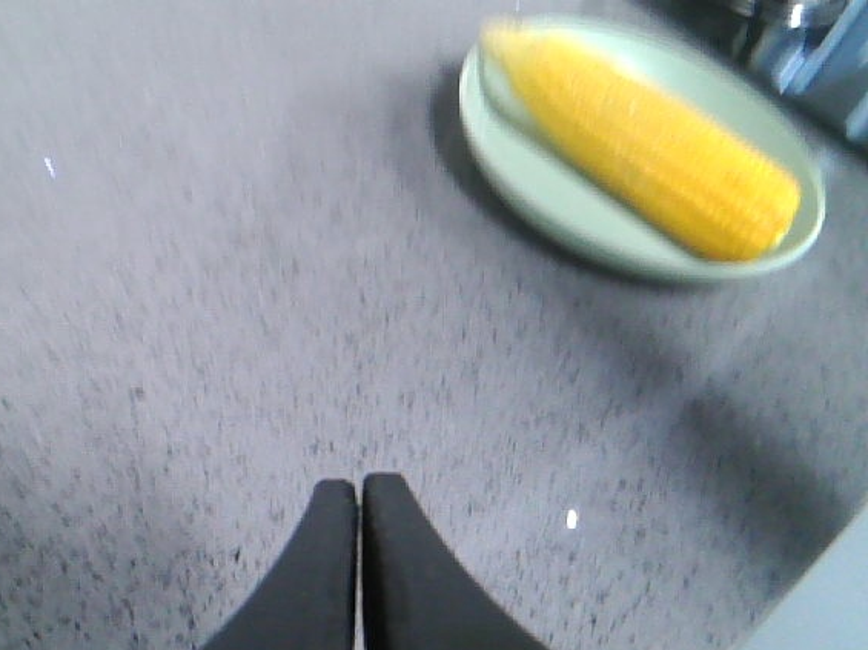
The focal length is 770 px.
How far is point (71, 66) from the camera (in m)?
0.384
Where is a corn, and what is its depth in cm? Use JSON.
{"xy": [649, 137], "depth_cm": 36.9}
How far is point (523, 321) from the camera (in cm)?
33.4
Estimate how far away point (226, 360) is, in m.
0.289
